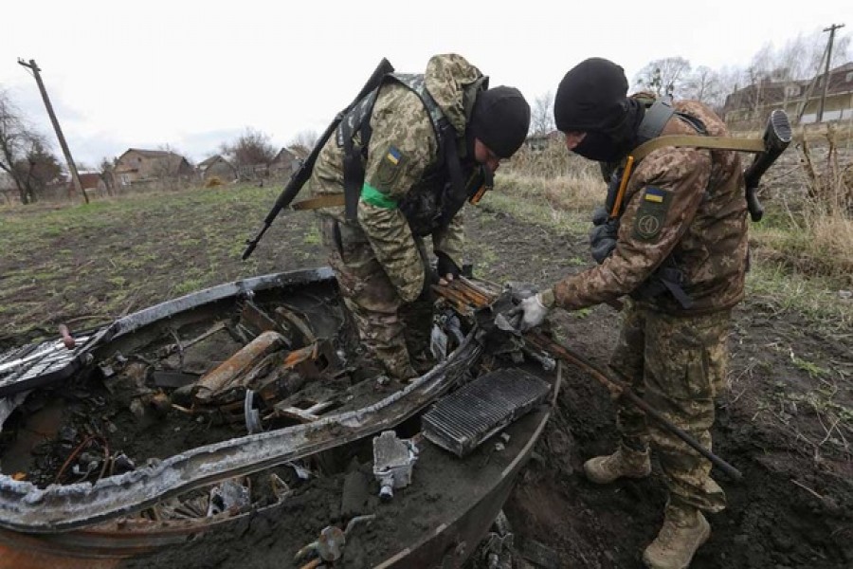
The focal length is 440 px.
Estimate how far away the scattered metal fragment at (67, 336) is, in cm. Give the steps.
Endpoints: (59, 324), (73, 348)
Real size ≈ 15.1 cm
Apparent size = sqrt((73 - 59)^2 + (348 - 324)^2) = 28 px
Depth = focal length * real size / apparent size = 440 * 15.1 / 28 = 237.3 cm
